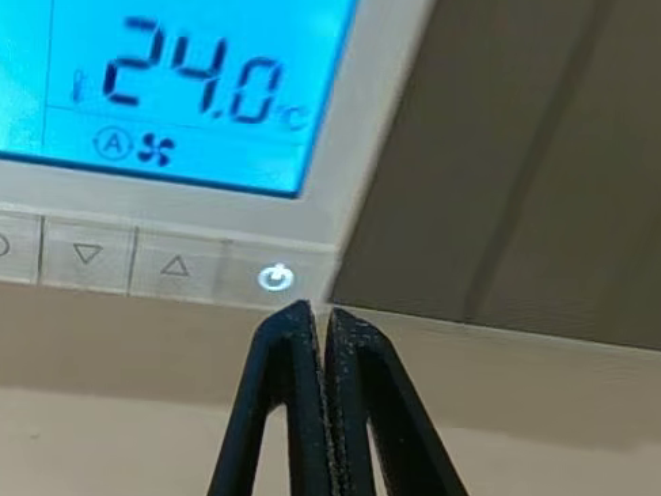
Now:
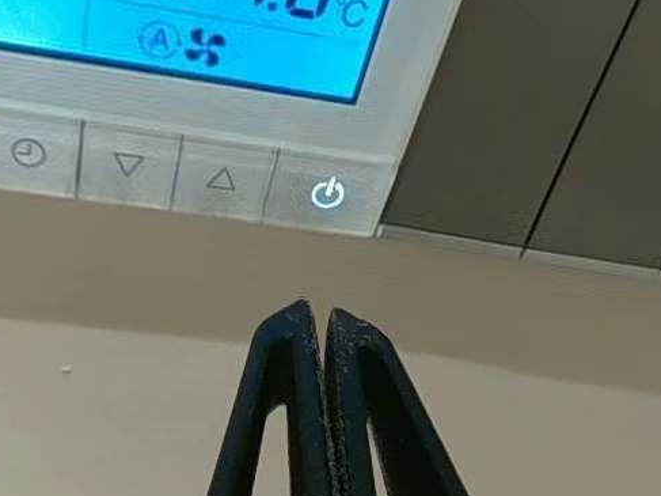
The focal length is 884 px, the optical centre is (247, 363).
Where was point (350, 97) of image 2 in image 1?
[293, 191]
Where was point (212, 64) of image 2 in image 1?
[163, 164]
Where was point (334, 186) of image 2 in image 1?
[281, 271]
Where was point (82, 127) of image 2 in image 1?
[42, 221]
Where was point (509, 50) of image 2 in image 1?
[441, 148]
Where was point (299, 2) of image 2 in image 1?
[242, 110]
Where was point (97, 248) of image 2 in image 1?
[63, 323]
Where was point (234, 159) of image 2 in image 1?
[186, 248]
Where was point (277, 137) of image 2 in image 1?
[227, 229]
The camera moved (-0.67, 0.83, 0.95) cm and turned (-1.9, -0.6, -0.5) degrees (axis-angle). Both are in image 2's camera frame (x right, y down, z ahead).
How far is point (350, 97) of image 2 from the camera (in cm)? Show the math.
Match in image 1: (293, 191)
Lens distortion: small
With the camera's turn undone = (293, 191) rotated by (1.9, 0.6, 0.5) degrees = (304, 161)
Parallax in y = 161 - 97 = 64 px
Pixels from centre = 161 - 363 = -202 px
Depth = (focal length * move down - pixels from centre * move ahead) / parallax = (884 * 0.83 - (-202) * 0.95) / 64 = (733.72 - (-191.9)) / 64 = 925.62 / 64 = 14.5 cm
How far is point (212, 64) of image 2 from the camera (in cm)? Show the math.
Match in image 1: (163, 164)
Lens distortion: small
With the camera's turn undone = (163, 164) rotated by (1.9, 0.6, 0.5) degrees = (174, 132)
Parallax in y = 132 - 64 = 68 px
Pixels from centre = 132 - 363 = -231 px
Depth = (focal length * move down - pixels from centre * move ahead) / parallax = (884 * 0.83 - (-231) * 0.95) / 68 = (733.72 - (-219.45)) / 68 = 953.17 / 68 = 14.0 cm
